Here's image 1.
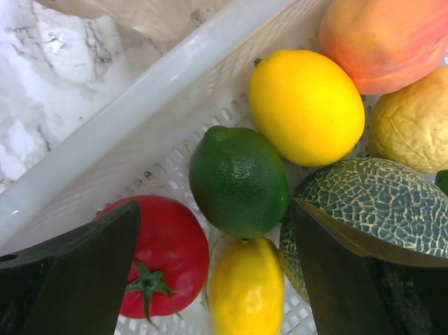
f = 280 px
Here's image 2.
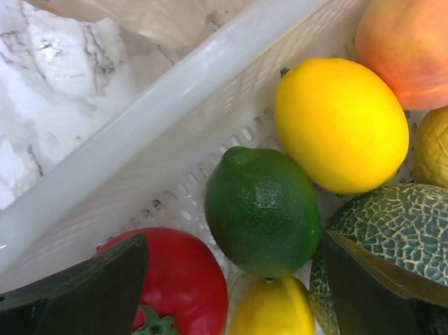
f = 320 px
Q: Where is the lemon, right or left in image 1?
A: Right
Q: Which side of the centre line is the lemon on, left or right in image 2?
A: Right
